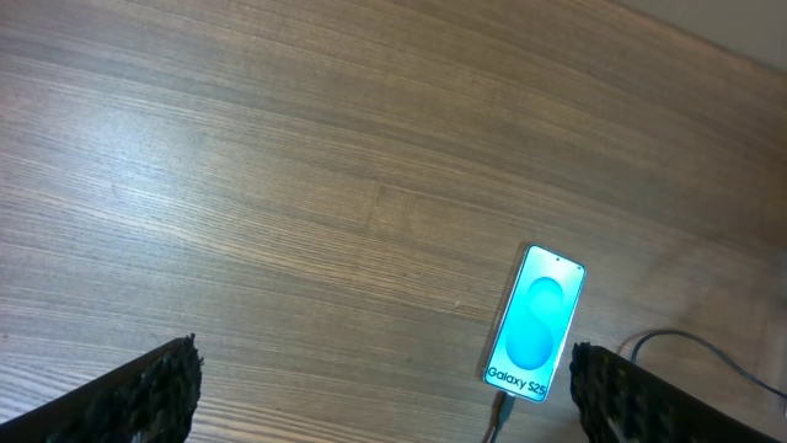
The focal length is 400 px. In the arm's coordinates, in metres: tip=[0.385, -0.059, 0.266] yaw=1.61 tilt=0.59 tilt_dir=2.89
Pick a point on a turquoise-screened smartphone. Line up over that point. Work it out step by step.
Turquoise-screened smartphone: at (550, 276)
Where the gripper would land: (334, 290)
Error right in the picture ~ 0.217 m
Error up in the picture ~ 0.014 m
Picture right, in the arm's axes = (cos(yaw), sin(yaw)) = (cos(1.61), sin(1.61)) = (-0.039, 0.999)
Picture up, in the arm's axes = (-sin(yaw), cos(yaw)) = (-0.999, -0.039)
Move = error right * picture right + error up * picture up = 0.217 * (-0.039, 0.999) + 0.014 * (-0.999, -0.039) = (-0.022, 0.216) m
Goal = tip + move = (0.385, -0.059) + (-0.022, 0.216) = (0.363, 0.157) m
Distance to move = sqrt((-0.022)**2 + 0.216**2) = 0.217 m
Lined up before the move (within 0.02 m)? 0.217 >= 0.02, so no
